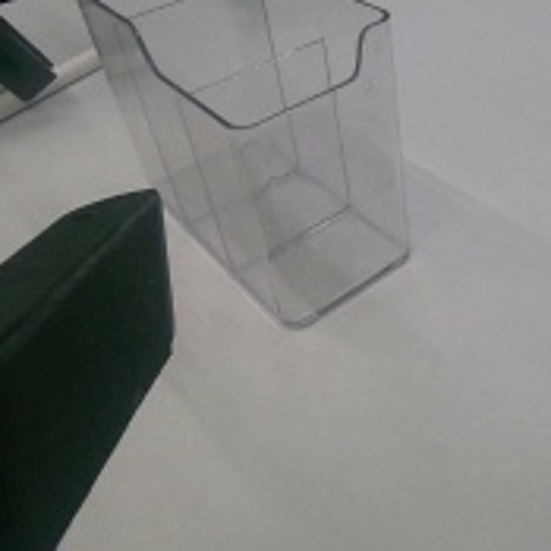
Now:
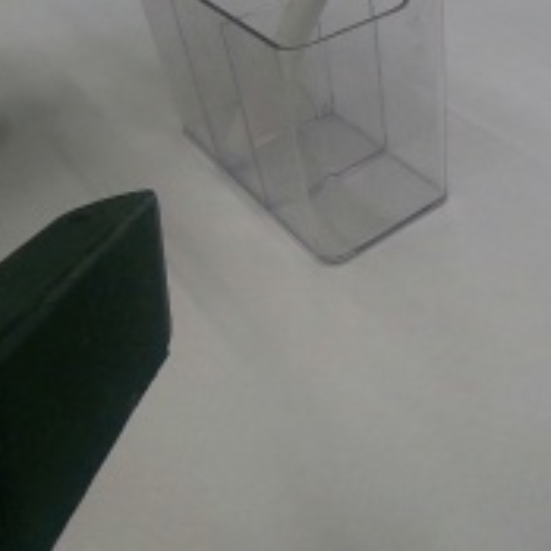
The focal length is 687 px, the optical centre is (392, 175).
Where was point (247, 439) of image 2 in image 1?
[208, 513]
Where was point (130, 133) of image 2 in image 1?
[98, 196]
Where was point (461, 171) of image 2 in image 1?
[424, 227]
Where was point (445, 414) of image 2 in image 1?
[405, 480]
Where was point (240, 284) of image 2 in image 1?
[205, 351]
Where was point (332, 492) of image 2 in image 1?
out of view
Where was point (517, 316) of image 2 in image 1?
[478, 376]
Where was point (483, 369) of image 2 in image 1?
[443, 433]
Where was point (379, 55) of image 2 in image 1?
[332, 125]
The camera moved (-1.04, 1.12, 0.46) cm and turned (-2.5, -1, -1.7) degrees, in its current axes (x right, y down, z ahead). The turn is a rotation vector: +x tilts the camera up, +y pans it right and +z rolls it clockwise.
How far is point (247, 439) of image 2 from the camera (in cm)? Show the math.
Same point in image 1: (208, 513)
Lens distortion: small
With the camera's turn undone = (208, 513) rotated by (2.5, 1, 1.7) degrees = (215, 470)
Parallax in x = 215 − 247 = -32 px
Pixels from centre = 215 − 392 = -177 px
Depth = (focal length × move right − pixels from centre × move ahead) ÷ parallax = (687 × (-1.04) − (-177) × 0.46) ÷ (-32) = (-714.48 − (-81.42)) ÷ (-32) = -633.06 ÷ (-32) = 19.8 cm
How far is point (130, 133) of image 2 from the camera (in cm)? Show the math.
Same point in image 1: (98, 196)
Lens distortion: small
With the camera's turn undone = (98, 196) rotated by (2.5, 1, 1.7) degrees = (112, 157)
Parallax in y = 157 − 133 = 24 px
Pixels from centre = 157 − 175 = -18 px
Depth = (focal length × move down − pixels from centre × move ahead) ÷ parallax = (687 × 1.12 − (-18) × 0.46) ÷ 24 = (769.44 − (-8.28)) ÷ 24 = 777.72 ÷ 24 = 32.4 cm
